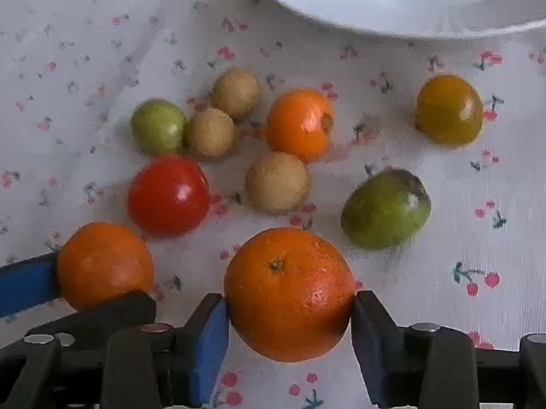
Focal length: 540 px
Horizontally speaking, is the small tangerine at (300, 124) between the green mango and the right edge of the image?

no

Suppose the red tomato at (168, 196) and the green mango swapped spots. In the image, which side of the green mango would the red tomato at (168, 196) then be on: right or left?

right

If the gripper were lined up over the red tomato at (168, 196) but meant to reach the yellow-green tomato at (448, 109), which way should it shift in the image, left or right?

right

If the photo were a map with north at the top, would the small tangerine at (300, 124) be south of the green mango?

no

